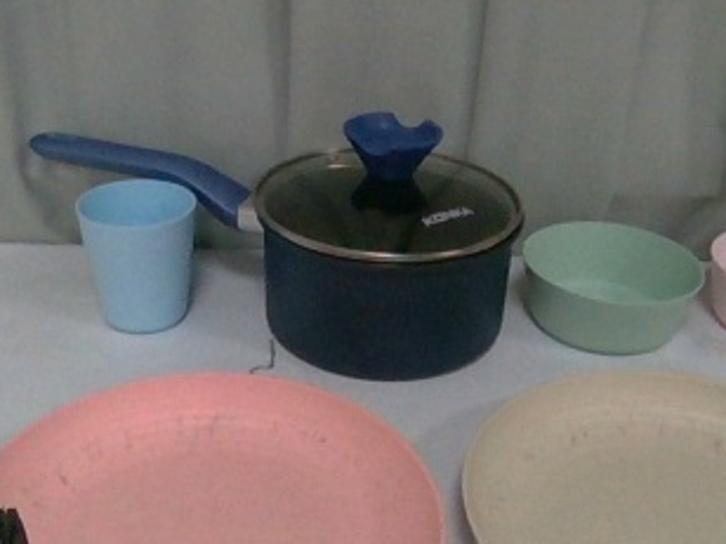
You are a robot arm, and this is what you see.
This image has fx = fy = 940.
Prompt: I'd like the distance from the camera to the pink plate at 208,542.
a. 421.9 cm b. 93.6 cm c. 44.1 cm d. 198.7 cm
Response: c

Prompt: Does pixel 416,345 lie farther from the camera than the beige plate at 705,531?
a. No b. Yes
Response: b

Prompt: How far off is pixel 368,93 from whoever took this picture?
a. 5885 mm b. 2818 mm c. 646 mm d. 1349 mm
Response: c

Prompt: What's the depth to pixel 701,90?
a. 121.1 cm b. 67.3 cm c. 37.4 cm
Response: b

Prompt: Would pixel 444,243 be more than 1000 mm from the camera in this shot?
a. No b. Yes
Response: a

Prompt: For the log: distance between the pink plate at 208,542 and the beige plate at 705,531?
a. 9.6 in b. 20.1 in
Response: a

